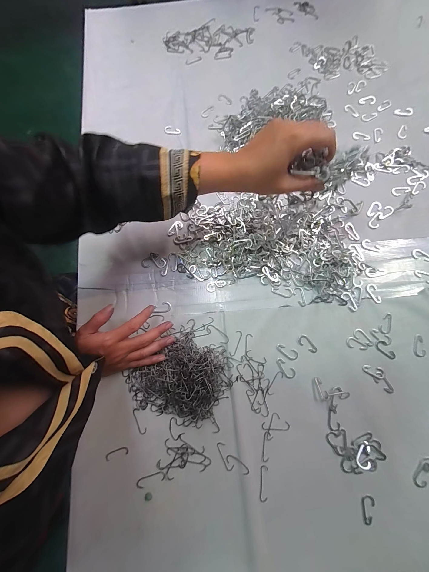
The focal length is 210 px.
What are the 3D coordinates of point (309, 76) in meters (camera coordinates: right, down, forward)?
(0.227, -0.498, 0.509)

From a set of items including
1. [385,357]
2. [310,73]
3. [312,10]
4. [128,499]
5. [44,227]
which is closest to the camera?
[44,227]

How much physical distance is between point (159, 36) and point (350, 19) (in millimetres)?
490

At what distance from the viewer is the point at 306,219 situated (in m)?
0.406

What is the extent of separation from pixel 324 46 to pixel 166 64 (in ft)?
1.286

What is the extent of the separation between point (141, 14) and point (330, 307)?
2.844ft

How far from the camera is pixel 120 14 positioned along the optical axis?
0.562 meters

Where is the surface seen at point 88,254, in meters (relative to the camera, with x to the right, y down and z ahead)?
(-0.240, -0.061, 0.407)

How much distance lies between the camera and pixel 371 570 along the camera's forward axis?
30.0 cm

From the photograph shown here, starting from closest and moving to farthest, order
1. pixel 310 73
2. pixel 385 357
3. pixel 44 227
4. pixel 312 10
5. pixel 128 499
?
pixel 44 227
pixel 128 499
pixel 385 357
pixel 310 73
pixel 312 10

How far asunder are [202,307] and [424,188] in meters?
0.512

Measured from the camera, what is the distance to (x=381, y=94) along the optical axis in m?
0.492

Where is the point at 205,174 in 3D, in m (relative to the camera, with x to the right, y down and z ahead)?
(-0.011, -0.136, 0.261)

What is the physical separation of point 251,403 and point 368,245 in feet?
1.174

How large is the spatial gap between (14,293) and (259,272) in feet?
1.085

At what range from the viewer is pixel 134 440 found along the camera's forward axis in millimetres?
337

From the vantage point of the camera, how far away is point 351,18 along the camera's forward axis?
1.801 feet

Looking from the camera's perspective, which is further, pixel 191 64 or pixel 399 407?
pixel 191 64

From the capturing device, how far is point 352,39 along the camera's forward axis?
534 millimetres

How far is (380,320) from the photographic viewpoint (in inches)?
14.68

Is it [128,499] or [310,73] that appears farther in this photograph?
[310,73]

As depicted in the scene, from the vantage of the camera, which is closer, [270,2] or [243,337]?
[243,337]

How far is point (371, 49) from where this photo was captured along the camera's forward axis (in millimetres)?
524
